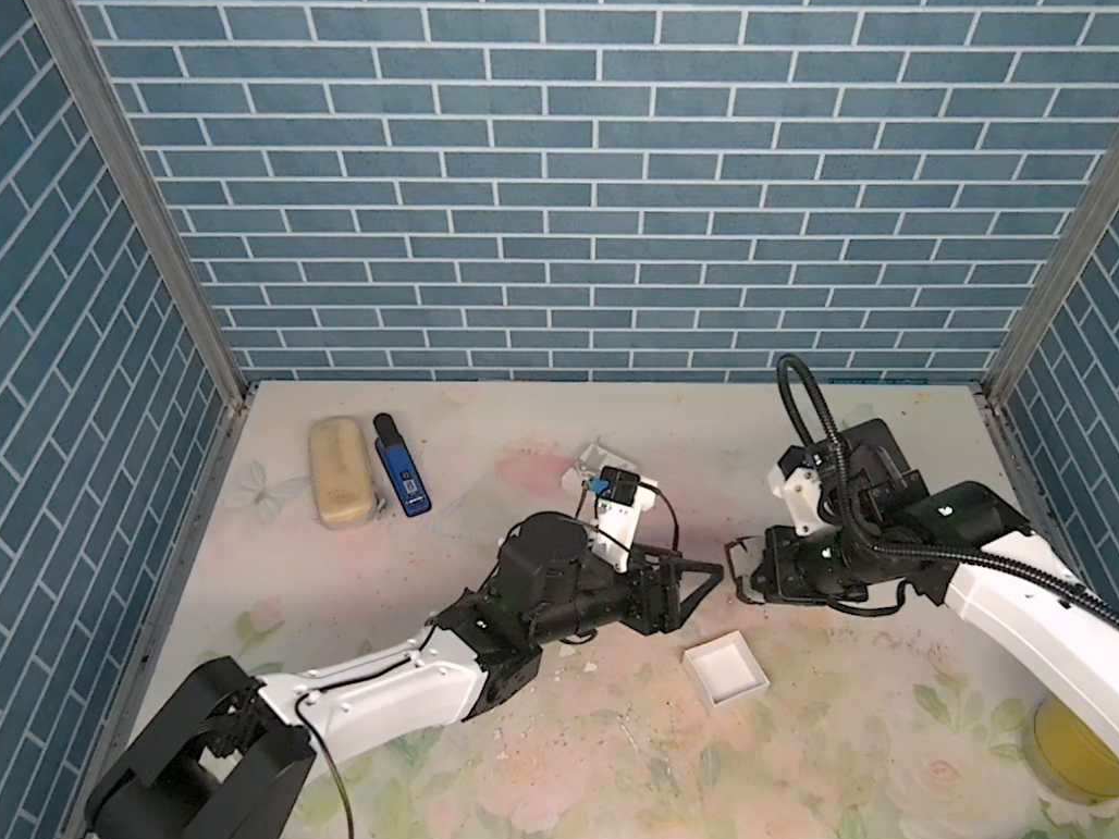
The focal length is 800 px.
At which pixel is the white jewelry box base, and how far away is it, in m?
(726, 668), 0.946 m
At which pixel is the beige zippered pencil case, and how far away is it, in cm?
(343, 495), 105.1 cm
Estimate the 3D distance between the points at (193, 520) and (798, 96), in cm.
97.2
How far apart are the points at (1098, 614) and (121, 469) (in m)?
1.01
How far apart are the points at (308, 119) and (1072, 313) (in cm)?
103.0
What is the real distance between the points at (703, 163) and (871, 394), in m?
0.48
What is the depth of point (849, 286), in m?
1.14
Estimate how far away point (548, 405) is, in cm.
122.6
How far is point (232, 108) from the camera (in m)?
0.93
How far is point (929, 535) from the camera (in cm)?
55.1
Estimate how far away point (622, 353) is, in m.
1.23
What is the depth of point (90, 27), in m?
0.86
